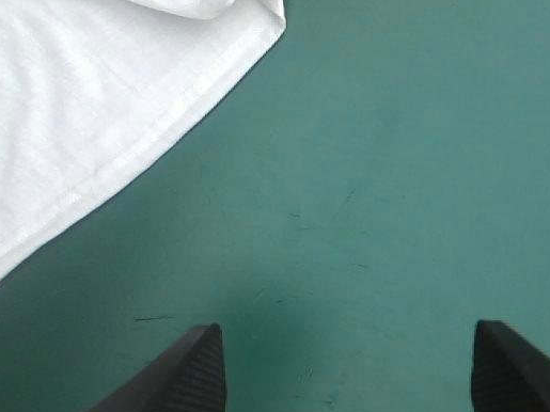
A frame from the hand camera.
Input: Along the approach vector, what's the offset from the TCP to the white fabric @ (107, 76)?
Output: 0.242 meters in the pointing direction.
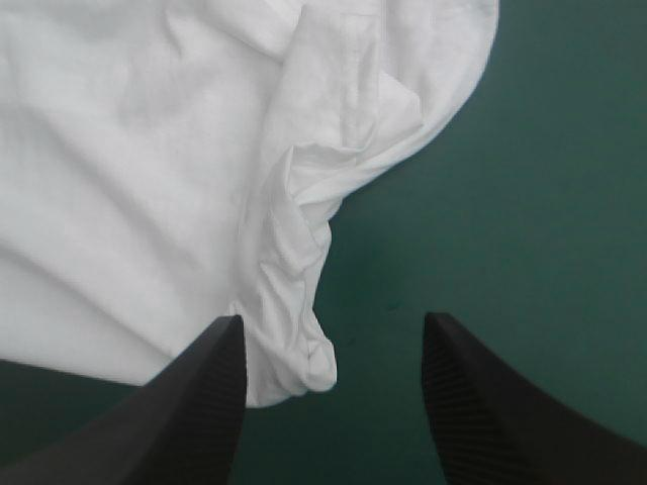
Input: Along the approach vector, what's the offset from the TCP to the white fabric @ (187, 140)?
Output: 0.180 meters in the pointing direction.
